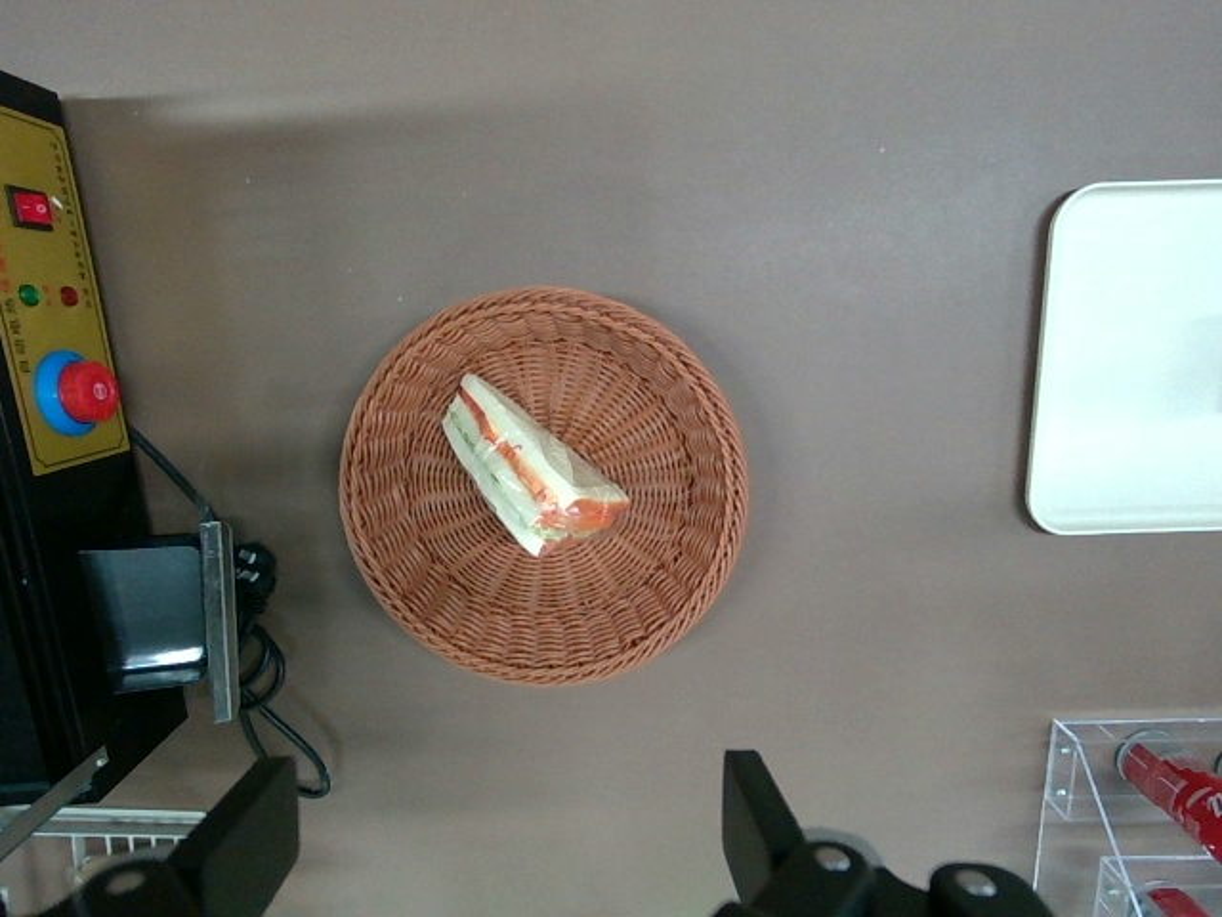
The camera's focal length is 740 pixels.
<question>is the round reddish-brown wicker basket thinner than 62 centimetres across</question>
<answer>yes</answer>
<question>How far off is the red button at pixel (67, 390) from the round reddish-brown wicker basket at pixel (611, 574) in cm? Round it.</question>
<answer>40</answer>
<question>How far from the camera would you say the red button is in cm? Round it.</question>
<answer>49</answer>
